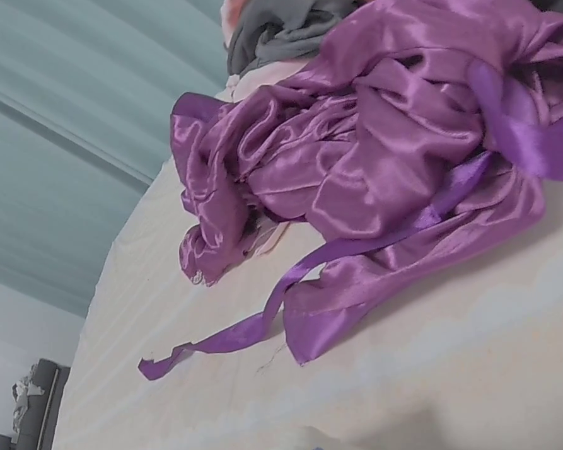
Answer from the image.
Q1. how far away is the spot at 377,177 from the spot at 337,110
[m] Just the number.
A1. 0.061

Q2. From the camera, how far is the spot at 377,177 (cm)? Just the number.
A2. 13.5

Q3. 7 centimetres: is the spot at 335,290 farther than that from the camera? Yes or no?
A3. Yes

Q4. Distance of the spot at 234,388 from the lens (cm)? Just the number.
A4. 19.9

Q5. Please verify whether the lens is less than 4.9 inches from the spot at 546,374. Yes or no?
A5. Yes

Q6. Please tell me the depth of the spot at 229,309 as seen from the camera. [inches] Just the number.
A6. 10.3

